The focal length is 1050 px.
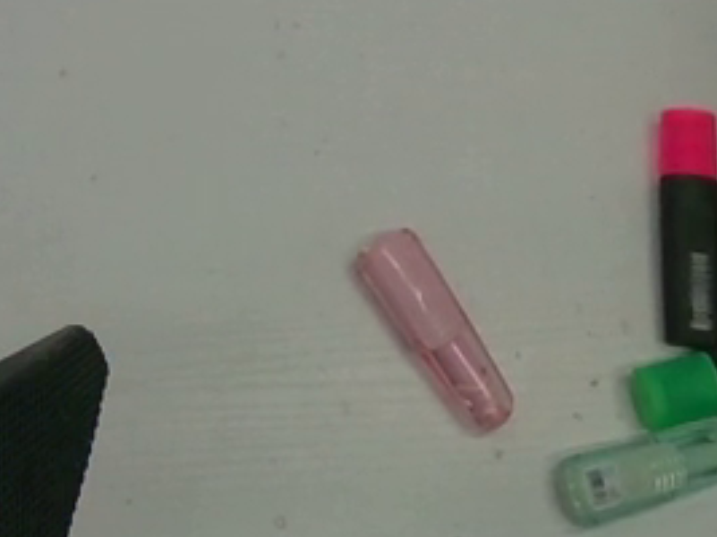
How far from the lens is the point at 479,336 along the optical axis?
41.3 cm

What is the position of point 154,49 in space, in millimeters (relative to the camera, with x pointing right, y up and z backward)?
(-81, 88, -425)

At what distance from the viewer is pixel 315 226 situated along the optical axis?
414mm

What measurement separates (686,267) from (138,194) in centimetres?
22.1

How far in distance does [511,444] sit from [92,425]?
0.887ft

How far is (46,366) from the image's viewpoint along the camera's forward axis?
13.6 cm

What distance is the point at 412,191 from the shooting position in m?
0.427

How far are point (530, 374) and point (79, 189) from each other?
0.613ft

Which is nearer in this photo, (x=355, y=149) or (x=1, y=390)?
(x=1, y=390)

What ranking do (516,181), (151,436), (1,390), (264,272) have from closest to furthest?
1. (1,390)
2. (151,436)
3. (264,272)
4. (516,181)

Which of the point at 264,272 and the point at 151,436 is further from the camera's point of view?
the point at 264,272

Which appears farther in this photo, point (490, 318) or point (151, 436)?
point (490, 318)

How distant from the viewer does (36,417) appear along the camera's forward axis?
0.133 m

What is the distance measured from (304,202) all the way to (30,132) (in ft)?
0.347

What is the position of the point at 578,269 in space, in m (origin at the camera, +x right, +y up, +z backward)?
(0.092, -0.001, -0.430)

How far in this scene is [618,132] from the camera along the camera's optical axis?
0.454 metres

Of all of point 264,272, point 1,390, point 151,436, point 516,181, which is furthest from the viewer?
point 516,181

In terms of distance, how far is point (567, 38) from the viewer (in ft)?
1.521

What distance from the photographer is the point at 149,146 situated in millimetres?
412

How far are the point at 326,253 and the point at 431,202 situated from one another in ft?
0.161

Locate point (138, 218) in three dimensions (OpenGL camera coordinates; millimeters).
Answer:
(-82, 19, -403)

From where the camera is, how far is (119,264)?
0.396 metres

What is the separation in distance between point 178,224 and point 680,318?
20.4 centimetres
